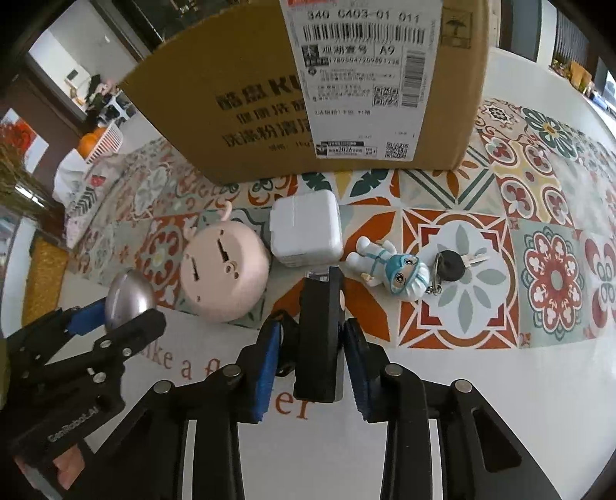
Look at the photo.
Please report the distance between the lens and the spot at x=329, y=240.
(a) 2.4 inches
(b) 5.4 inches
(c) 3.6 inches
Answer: (b) 5.4 inches
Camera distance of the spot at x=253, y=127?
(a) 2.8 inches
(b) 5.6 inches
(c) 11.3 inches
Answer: (b) 5.6 inches
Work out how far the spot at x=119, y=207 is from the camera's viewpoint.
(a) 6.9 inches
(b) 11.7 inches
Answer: (b) 11.7 inches
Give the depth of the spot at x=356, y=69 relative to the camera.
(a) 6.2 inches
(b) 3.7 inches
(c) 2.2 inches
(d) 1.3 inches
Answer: (b) 3.7 inches
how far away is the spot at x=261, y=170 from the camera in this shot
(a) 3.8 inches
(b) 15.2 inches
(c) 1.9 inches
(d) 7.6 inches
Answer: (d) 7.6 inches
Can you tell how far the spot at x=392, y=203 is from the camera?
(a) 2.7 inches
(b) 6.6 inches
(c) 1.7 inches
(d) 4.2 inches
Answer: (b) 6.6 inches
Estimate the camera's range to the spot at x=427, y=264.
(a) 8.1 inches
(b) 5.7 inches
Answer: (b) 5.7 inches
